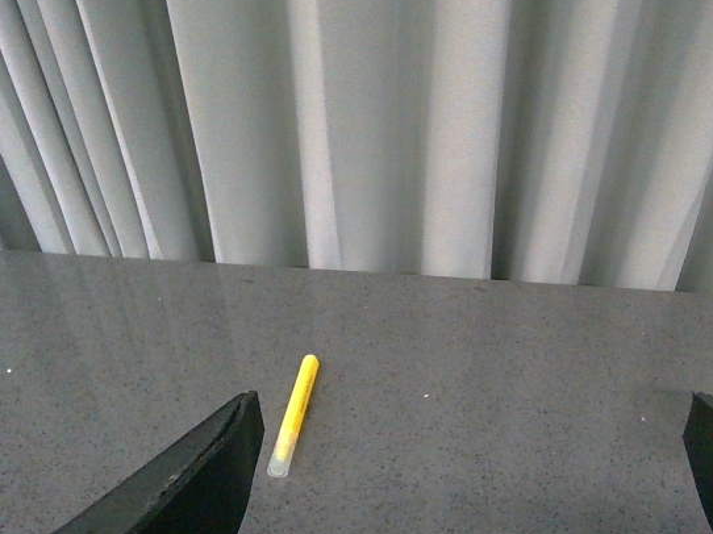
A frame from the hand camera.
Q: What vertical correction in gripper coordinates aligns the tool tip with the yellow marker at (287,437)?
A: Down 22.8cm
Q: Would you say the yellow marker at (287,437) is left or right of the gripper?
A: Left
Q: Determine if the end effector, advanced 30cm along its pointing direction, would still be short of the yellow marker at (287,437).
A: No
